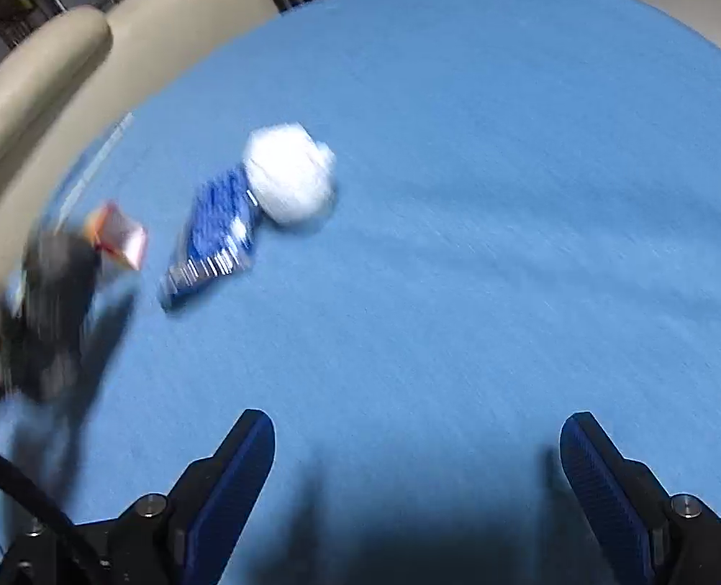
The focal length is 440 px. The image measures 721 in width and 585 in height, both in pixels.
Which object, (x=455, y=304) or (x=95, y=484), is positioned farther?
(x=95, y=484)

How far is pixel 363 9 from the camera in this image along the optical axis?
1.461 feet

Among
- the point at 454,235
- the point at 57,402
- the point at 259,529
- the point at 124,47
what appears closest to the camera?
the point at 259,529

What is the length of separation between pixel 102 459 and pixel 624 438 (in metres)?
0.275

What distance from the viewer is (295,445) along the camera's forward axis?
178 mm

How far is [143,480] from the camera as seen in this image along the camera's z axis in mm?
204

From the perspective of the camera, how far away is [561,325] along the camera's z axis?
0.155 meters

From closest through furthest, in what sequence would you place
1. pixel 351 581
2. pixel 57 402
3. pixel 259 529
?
pixel 351 581, pixel 259 529, pixel 57 402

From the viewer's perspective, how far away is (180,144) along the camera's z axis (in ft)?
1.389

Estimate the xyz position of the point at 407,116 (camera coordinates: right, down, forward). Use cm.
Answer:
(2.9, -11.5, 27.2)

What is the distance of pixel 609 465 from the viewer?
0.081 m

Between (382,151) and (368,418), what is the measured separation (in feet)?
0.538

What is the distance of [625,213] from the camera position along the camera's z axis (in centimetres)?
16.7

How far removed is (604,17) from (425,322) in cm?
29.2

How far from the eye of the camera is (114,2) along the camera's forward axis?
10.028 ft

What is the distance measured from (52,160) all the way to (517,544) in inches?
30.42

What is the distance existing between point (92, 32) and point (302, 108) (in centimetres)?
52.8

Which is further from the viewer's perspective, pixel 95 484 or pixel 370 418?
pixel 95 484

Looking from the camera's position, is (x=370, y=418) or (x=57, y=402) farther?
(x=57, y=402)

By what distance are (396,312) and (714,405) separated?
135 mm

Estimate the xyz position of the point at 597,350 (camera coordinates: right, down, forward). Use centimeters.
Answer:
(8.6, 2.1, 14.4)

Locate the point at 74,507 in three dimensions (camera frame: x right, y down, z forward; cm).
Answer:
(-19.0, 13.6, 21.7)

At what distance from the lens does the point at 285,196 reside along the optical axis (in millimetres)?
230
